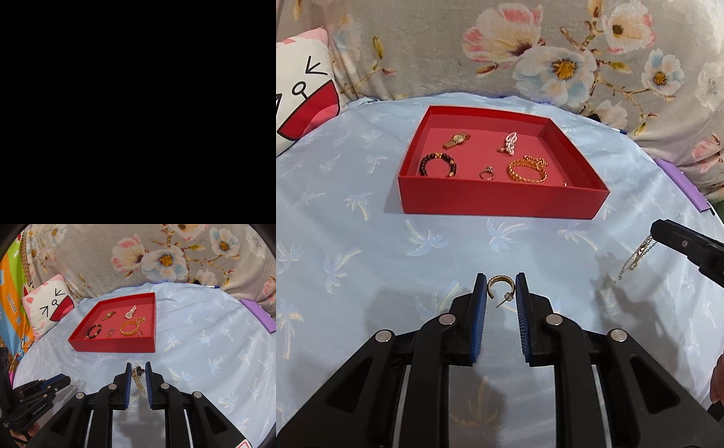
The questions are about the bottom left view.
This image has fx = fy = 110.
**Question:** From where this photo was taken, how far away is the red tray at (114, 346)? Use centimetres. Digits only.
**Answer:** 24.0

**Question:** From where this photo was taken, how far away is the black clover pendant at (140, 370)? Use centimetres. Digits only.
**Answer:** 12.6

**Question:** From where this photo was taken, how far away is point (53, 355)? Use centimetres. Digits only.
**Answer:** 30.0

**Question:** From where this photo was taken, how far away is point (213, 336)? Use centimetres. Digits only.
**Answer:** 22.9

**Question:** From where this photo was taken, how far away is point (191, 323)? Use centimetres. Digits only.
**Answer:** 28.1

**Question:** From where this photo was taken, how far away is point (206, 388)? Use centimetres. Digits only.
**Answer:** 15.0

